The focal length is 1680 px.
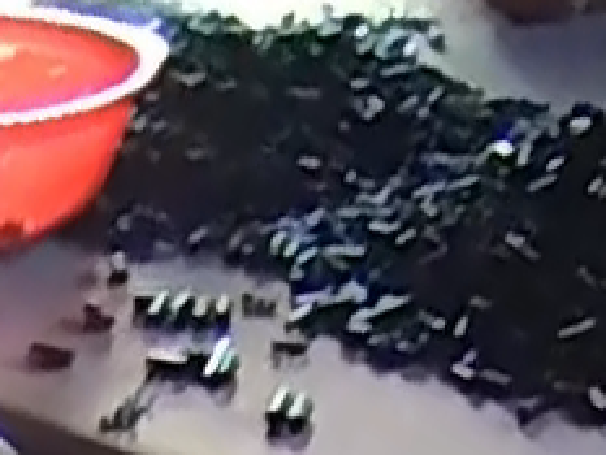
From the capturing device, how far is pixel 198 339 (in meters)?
0.770

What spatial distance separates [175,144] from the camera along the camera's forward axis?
95.6cm

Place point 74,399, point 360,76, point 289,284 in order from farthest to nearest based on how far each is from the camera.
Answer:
point 360,76 > point 289,284 > point 74,399

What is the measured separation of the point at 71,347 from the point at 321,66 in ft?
1.109

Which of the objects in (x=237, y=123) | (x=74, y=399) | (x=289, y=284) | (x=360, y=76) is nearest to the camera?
(x=74, y=399)

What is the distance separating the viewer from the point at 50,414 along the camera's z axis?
2.301 ft

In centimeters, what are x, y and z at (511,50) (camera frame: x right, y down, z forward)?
(17.9, -15.2, 143.8)

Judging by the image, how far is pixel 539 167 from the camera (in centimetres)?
83.0

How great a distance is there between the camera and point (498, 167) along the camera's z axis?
2.805 ft

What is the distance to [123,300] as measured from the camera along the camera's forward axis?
2.650ft

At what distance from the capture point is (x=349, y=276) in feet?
2.710

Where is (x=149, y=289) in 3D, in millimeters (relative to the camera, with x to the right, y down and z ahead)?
(-75, 30, 820)

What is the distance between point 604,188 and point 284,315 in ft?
0.546

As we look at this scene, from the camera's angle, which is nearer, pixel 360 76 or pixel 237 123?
pixel 237 123

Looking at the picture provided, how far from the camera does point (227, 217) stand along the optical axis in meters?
0.933

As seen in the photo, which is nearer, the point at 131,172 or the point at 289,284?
the point at 289,284

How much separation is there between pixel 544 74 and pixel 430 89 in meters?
0.357

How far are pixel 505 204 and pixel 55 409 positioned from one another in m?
0.246

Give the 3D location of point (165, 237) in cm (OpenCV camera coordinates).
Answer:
(-7.3, 0.5, 89.1)

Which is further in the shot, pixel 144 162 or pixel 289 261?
pixel 144 162

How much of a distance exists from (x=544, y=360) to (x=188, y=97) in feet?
0.998

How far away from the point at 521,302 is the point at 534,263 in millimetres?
22

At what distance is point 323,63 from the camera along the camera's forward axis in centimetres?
104.3
